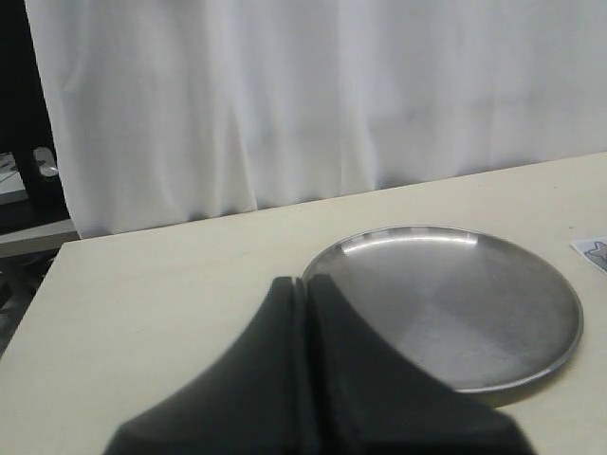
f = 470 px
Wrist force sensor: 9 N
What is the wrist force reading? 9 N
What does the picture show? A round, shiny metal plate sits on a pale tabletop in front of a white curtain, with dark gripper fingers in the foreground.
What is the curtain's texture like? It is plain fabric with soft vertical folds.
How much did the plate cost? Can't tell from the photo.
Would you say point (480, 116) or point (38, 384) is farther from the camera? point (480, 116)
The steel plate near (455, 303) from the white curtain near (313, 95), distance? 344 mm
Is the white curtain near (313, 95) in excess of 1000 mm from the lens? (yes/no) no
